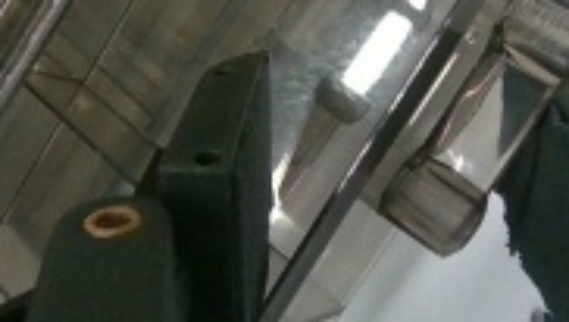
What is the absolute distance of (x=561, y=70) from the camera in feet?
0.241

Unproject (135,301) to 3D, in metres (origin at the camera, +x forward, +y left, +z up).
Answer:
(0.063, 0.013, -0.012)

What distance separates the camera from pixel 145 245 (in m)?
0.070

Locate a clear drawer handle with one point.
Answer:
(492,126)

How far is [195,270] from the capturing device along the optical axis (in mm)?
78

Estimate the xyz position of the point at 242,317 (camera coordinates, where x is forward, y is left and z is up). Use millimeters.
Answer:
(78, 4, -17)

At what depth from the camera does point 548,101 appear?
0.077 metres

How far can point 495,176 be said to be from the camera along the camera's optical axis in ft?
0.251

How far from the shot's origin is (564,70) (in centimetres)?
7.3

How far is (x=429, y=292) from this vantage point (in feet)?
0.565

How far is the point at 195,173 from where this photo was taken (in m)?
0.076
